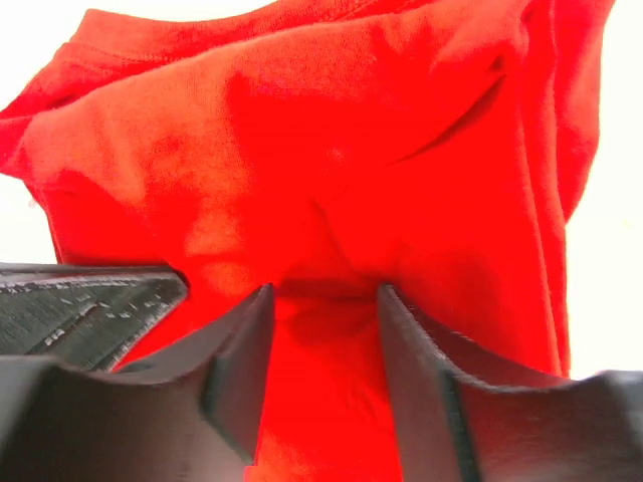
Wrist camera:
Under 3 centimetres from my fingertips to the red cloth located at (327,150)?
no
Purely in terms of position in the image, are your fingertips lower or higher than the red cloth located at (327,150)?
lower
